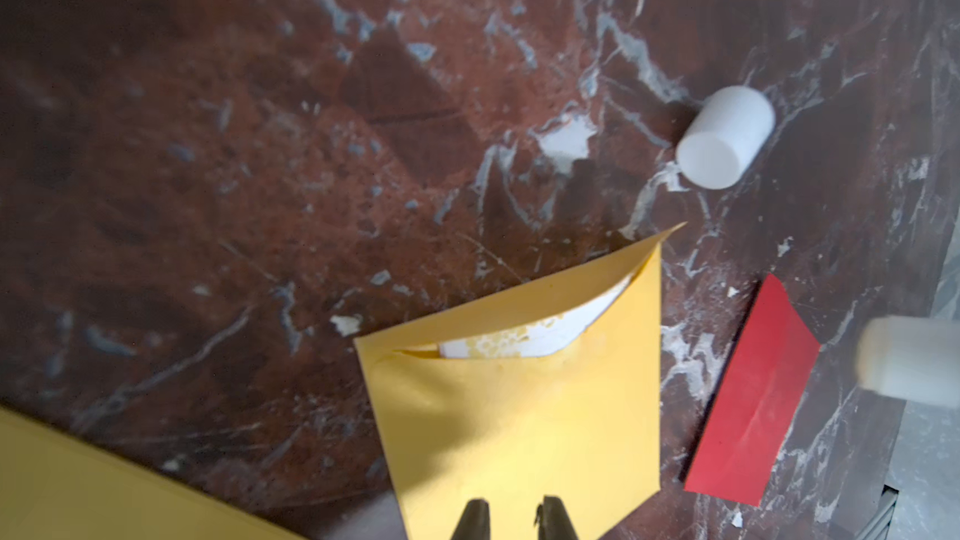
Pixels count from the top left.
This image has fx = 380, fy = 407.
Q: If you listed the objects in the order a Hebrew reader scans a line, which comes last, the glue stick @ (x=956, y=372) or the yellow envelope @ (x=520, y=413)?
A: the yellow envelope
Q: If you stood in front of the camera, facing it, which way, left or right, would you turn your head to look straight at the glue stick @ (x=956, y=372)?
A: left
